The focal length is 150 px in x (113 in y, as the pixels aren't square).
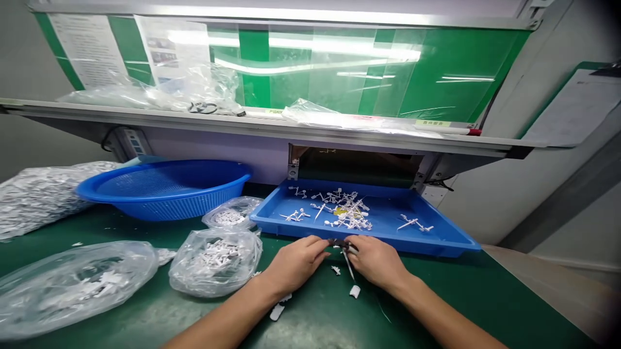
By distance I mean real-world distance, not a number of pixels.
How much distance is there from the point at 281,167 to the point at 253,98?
1.234ft

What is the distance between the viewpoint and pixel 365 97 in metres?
0.498

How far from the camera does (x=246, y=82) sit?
1.838ft

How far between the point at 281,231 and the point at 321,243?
155 mm

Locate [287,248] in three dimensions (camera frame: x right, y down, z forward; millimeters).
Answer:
(-56, 189, 295)

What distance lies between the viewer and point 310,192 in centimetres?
64.5

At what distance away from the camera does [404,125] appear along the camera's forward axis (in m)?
0.473

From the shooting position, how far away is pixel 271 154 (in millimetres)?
665

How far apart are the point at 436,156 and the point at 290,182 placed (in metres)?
0.629

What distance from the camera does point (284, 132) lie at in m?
0.433

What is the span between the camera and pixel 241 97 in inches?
21.15

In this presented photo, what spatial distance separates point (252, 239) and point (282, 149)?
45.8 centimetres

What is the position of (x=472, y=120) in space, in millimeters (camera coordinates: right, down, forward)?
(510, -235, 504)

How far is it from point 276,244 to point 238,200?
9.01 inches

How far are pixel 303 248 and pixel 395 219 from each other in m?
0.393

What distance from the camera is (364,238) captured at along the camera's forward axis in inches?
12.91

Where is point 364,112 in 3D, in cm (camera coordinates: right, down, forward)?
(16.2, -27.8, 51.9)

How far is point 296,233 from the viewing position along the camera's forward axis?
0.425 m
